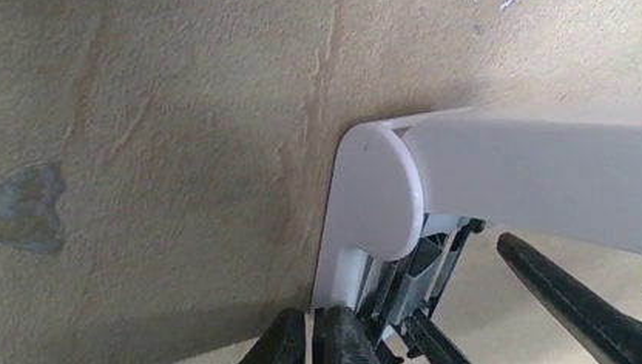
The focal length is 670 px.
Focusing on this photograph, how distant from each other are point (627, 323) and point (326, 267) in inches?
2.38

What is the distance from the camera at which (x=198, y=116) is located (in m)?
0.110

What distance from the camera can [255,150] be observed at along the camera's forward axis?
12.1cm

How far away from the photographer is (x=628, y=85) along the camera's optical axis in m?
0.175

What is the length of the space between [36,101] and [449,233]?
0.079 m

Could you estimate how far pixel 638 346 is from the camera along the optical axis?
0.374ft

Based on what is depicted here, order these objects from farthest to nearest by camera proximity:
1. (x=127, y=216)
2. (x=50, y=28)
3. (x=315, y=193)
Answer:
(x=315, y=193)
(x=127, y=216)
(x=50, y=28)

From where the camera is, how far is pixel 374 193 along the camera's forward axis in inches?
4.81

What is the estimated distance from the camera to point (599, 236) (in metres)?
0.084

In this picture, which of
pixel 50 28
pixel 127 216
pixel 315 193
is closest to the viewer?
pixel 50 28

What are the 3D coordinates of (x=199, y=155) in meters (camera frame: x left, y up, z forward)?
(0.021, 0.005, 0.115)

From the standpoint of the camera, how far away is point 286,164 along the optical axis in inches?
4.96

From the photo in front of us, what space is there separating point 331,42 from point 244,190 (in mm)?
31

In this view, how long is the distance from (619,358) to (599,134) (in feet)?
0.181

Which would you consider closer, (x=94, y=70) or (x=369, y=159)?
(x=94, y=70)

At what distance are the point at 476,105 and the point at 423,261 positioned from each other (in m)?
0.038

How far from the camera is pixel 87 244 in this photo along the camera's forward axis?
113 mm

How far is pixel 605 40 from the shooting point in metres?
0.159

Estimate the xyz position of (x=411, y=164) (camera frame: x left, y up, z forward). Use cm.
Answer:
(-1.6, 0.3, 11.4)

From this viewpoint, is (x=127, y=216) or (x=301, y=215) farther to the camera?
(x=301, y=215)

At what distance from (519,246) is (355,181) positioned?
4.0 centimetres

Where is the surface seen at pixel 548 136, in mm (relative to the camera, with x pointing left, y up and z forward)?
(-30, 6, 87)

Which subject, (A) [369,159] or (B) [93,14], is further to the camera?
(A) [369,159]
